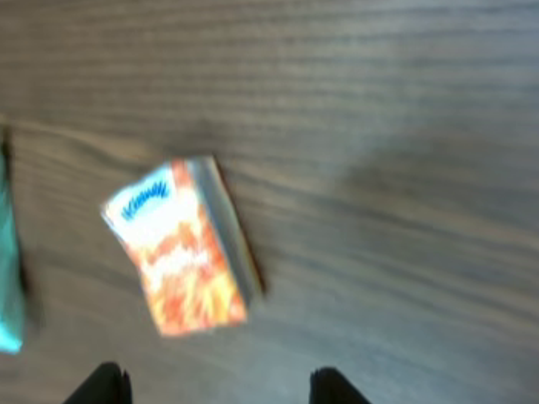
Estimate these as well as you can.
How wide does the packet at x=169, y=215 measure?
about 5.0 centimeters

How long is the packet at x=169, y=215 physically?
about 7.4 centimeters

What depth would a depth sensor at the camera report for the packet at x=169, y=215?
about 21.7 centimeters

